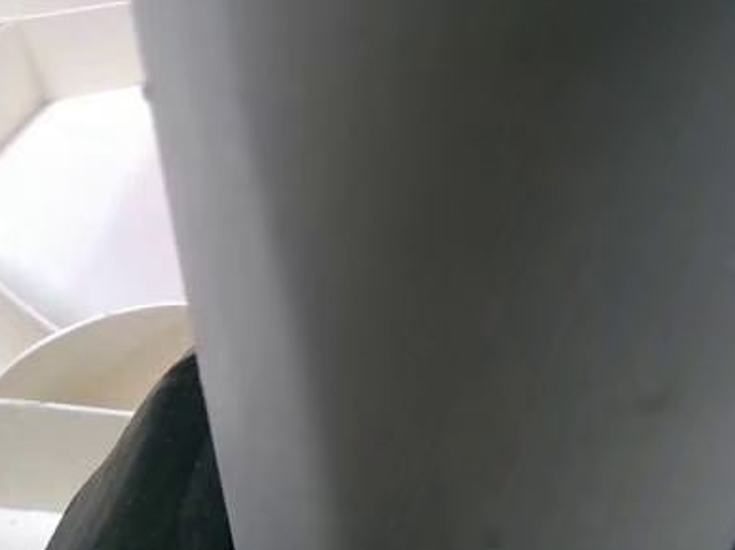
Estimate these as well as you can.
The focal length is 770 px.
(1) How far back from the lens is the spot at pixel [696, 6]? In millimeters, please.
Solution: approx. 42 mm
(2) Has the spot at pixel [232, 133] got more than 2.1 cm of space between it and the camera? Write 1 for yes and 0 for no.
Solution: 1
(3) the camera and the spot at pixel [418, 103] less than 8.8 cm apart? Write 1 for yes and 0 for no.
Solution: 1
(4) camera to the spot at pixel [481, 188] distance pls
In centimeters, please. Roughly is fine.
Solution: approx. 5 cm
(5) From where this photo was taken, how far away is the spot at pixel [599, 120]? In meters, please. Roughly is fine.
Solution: approx. 0.04 m
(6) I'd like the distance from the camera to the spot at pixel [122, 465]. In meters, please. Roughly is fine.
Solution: approx. 0.06 m
